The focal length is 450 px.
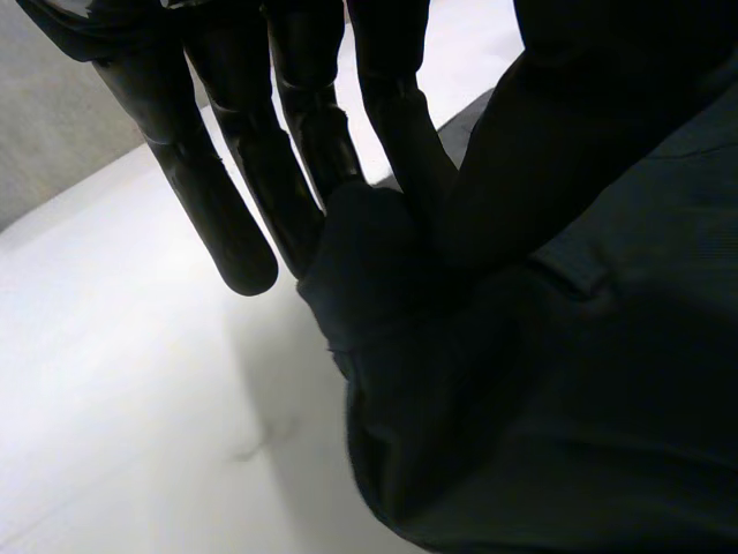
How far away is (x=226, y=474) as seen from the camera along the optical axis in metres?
0.15

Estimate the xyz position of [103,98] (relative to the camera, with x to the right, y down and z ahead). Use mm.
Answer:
(-336, -229, 565)

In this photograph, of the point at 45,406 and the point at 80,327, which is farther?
the point at 80,327

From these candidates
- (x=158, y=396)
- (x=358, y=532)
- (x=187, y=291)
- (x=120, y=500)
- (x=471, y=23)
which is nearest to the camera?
(x=358, y=532)

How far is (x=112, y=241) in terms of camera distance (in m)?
0.36

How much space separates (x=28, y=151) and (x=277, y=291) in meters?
0.54

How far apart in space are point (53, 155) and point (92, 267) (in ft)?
1.13

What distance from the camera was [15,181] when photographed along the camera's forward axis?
0.57 m

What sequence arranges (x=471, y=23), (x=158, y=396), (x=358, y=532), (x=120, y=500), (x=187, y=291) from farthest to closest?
(x=471, y=23), (x=187, y=291), (x=158, y=396), (x=120, y=500), (x=358, y=532)

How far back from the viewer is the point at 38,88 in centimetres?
53.5

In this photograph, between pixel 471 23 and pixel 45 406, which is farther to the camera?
pixel 471 23

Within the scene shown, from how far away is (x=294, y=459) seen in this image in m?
0.14

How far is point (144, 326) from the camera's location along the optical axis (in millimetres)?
236

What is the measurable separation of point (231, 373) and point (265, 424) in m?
0.04

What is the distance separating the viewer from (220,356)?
0.636 ft

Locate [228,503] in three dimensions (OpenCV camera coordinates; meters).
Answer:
(-0.044, 0.069, 0.139)

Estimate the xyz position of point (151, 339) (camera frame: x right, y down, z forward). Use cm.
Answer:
(-10.9, 2.9, 22.4)

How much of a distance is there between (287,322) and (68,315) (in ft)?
0.60

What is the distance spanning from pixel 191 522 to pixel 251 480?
0.072 feet

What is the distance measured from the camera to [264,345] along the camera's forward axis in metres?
0.19

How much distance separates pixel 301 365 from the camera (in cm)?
17.0

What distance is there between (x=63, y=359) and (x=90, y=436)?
0.08 m

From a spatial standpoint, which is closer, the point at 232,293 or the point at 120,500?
the point at 120,500
